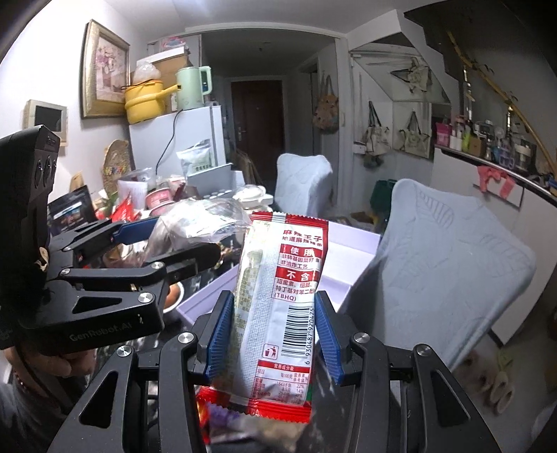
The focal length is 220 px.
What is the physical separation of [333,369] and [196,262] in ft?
0.306

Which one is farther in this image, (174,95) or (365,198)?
(365,198)

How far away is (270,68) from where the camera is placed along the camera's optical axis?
9.213 ft

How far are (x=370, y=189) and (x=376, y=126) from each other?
2.176 feet

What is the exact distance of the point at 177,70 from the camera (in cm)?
89.8

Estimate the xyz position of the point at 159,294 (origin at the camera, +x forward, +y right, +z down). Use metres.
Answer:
(0.085, -0.055, 0.031)

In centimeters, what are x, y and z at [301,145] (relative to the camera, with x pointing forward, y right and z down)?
(336.5, 38.1, -132.3)

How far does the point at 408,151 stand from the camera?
1931 millimetres

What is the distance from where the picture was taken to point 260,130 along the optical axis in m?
3.616

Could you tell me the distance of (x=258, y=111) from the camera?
3.455m

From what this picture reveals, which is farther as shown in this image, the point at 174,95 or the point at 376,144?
the point at 376,144

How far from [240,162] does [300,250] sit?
1.278 meters

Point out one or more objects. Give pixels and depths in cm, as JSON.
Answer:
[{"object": "red-and-white snack packet", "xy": [278, 297], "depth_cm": 11.1}]

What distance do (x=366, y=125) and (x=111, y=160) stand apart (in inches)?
78.69

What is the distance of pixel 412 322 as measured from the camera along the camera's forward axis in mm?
411

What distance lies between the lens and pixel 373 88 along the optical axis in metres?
1.639

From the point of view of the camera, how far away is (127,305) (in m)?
0.070

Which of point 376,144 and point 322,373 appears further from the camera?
point 376,144
